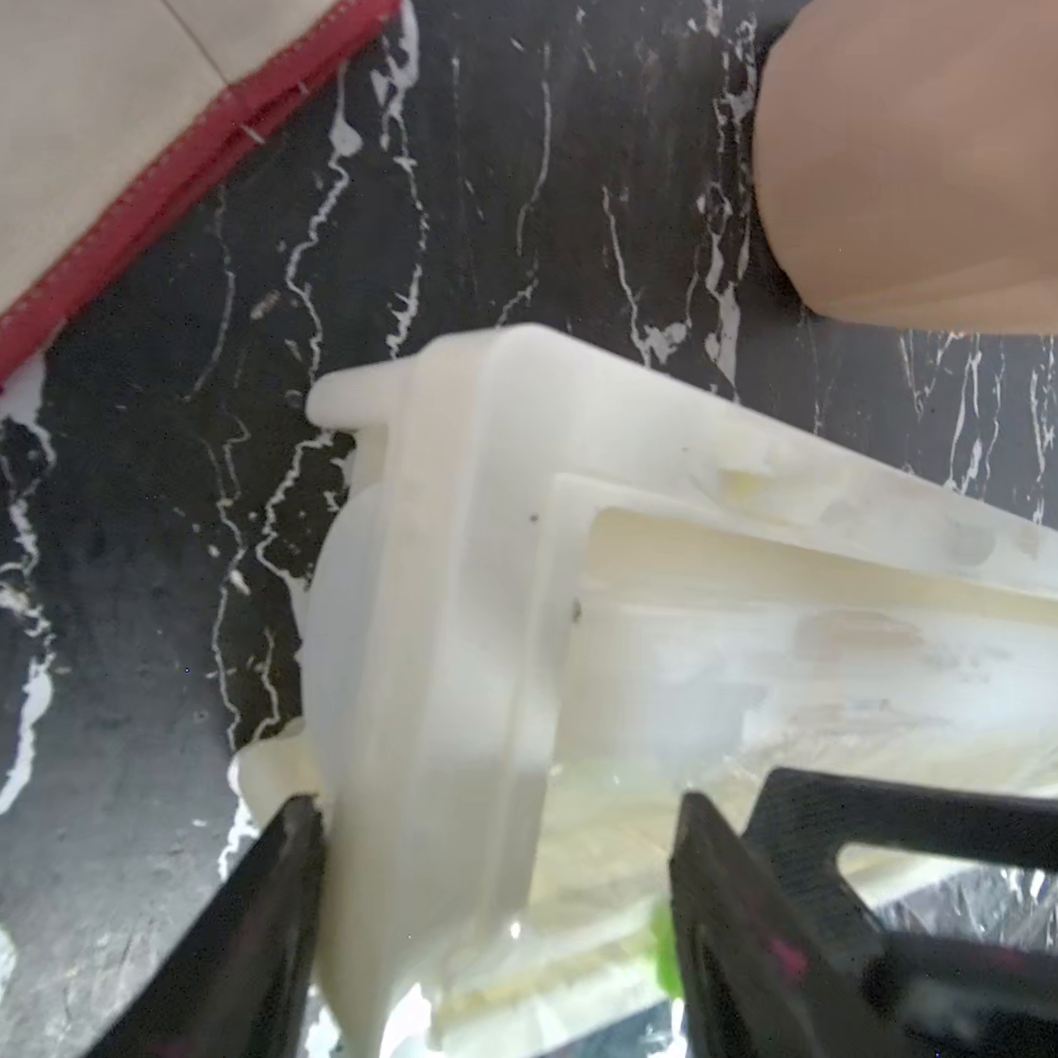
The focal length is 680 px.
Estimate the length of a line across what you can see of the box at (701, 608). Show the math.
Actual size ~ 17.9 cm
Edges: (250, 787), (975, 500)
Size in the image = sqrt((975 - 250)**2 + (787 - 500)**2) = 780 px
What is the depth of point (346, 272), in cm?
15.1
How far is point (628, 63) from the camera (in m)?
0.197
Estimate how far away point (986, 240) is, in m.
0.178
